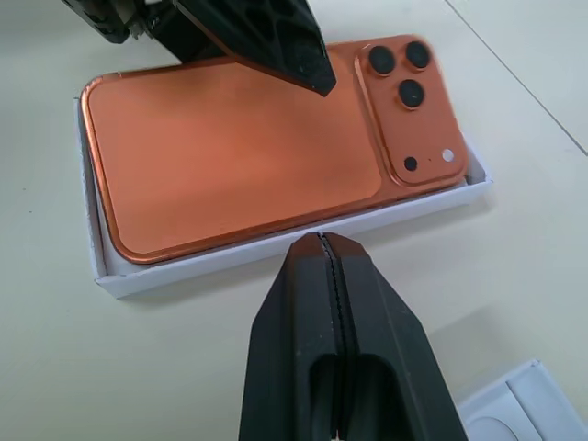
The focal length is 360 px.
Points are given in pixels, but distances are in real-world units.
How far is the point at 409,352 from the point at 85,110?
0.444ft

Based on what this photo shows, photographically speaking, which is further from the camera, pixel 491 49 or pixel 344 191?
pixel 491 49

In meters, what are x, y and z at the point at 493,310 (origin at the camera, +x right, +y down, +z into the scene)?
(0.092, 0.041, 0.162)

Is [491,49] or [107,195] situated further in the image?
[491,49]

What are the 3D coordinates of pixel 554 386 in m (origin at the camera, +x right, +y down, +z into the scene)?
(0.102, 0.064, 0.138)

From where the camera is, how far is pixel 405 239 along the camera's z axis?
0.17 m

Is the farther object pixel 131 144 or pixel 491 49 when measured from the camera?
pixel 491 49

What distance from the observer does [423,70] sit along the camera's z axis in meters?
0.17

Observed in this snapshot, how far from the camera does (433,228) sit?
0.585ft

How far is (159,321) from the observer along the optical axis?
0.466 ft

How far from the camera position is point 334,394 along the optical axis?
0.201 feet

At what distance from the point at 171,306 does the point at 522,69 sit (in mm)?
274

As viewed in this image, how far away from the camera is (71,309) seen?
0.14 meters

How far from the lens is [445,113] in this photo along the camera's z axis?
17.0 centimetres

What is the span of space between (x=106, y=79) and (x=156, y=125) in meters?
0.03

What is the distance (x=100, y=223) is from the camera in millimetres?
139

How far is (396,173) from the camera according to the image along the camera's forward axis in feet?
0.52

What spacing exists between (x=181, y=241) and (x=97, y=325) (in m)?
0.05

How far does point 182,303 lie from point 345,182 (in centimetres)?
8.3

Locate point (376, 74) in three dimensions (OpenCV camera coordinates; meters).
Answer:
(0.039, -0.065, 0.161)
